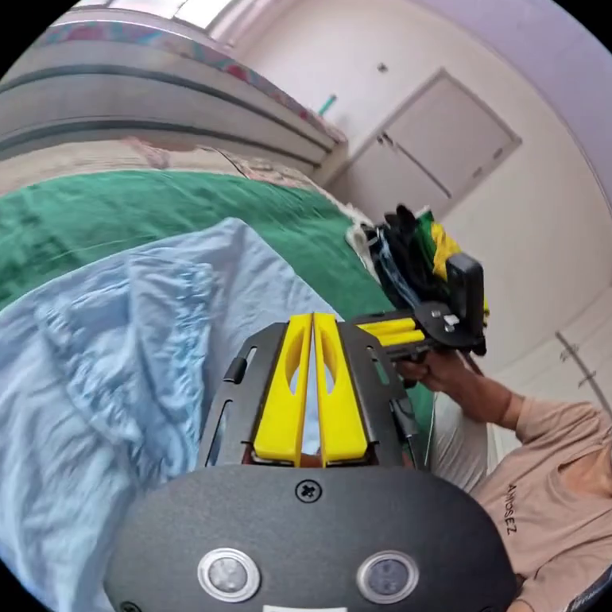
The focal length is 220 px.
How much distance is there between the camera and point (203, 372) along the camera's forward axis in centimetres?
32.4

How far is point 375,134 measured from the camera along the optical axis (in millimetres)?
2709

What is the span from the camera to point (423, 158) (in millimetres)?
2606

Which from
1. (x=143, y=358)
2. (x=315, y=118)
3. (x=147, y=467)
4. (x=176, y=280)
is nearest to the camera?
(x=147, y=467)

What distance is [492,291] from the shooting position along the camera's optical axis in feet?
9.51

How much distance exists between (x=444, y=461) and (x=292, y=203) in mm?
1215

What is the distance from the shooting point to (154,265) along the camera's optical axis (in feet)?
1.23

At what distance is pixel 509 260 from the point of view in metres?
2.61

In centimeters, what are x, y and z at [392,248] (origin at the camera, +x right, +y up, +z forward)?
(41.3, 28.3, 102.1)

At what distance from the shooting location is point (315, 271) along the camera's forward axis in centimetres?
75.2

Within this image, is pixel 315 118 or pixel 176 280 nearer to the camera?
pixel 176 280

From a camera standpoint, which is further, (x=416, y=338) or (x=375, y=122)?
(x=375, y=122)

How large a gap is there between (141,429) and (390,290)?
3.464 feet

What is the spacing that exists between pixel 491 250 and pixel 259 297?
3786mm

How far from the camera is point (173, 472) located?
7.85 inches

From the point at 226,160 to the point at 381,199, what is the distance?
2.79 meters

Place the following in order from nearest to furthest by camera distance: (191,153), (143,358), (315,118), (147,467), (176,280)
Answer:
(147,467), (143,358), (176,280), (191,153), (315,118)

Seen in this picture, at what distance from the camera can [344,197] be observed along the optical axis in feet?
10.89

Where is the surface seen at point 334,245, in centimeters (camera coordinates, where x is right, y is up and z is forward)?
(12.6, 27.3, 99.6)

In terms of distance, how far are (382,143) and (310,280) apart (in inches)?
129.95

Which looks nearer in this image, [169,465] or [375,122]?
[169,465]

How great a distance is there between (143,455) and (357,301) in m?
0.75

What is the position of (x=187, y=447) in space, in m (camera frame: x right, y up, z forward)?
(-0.159, -0.183, 0.236)
